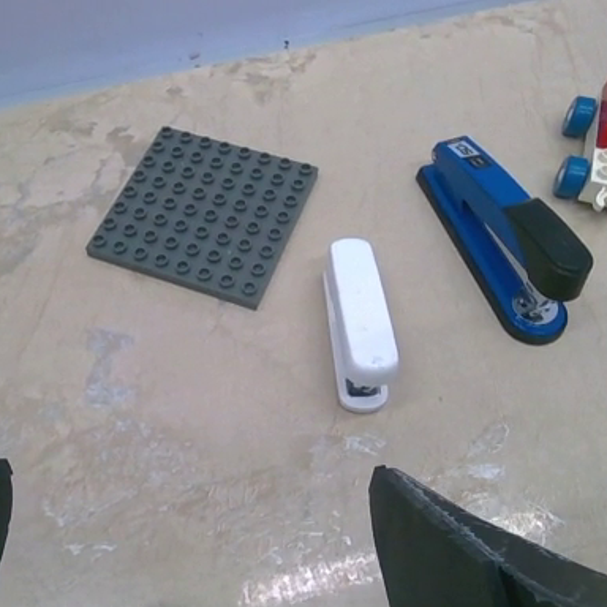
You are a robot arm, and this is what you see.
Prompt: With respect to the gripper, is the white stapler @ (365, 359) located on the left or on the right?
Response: right

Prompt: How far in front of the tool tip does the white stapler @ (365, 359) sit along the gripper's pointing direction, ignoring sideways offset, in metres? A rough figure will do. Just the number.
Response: 0.15

